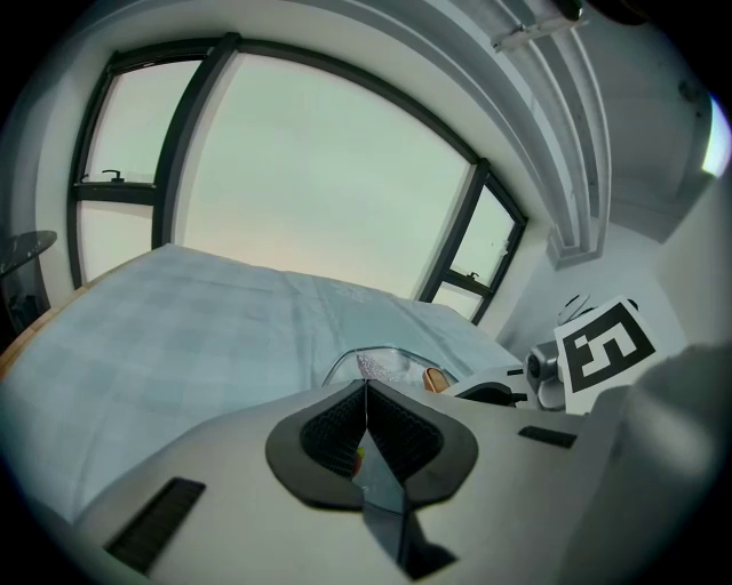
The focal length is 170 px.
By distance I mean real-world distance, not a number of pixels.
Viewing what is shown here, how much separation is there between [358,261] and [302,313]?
70.0 cm

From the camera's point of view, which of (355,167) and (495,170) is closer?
(355,167)

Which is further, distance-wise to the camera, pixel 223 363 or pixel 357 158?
pixel 357 158

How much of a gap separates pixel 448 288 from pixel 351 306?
1.11 meters

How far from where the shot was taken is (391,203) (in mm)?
939

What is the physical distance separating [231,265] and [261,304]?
24.1cm

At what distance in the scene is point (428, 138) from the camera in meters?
0.81

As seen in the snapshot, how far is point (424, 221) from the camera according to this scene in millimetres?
1055

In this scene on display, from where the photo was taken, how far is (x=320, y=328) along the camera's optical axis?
0.36 metres

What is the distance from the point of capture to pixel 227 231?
0.71 metres

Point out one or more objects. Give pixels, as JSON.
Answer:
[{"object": "windows", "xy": [308, 193]}]

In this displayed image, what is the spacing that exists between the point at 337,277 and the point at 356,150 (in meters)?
0.72

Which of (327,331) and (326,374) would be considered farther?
(327,331)

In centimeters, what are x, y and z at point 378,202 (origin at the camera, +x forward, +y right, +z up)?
(91.2, 6.8, 52.4)

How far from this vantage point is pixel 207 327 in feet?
0.74

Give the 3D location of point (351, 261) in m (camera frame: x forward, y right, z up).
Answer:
(1.013, -0.086, 0.200)

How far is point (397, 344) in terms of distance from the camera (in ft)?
1.33

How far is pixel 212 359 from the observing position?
0.18 meters
